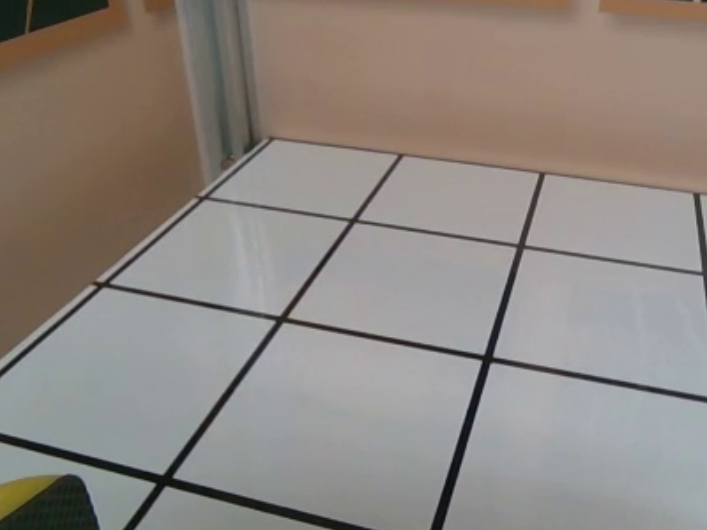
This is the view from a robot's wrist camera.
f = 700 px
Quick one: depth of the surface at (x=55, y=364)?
318 millimeters
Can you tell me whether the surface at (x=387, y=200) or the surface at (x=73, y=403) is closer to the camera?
the surface at (x=73, y=403)
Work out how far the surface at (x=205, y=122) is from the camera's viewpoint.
532 millimeters
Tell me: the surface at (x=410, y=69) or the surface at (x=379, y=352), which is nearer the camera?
the surface at (x=379, y=352)
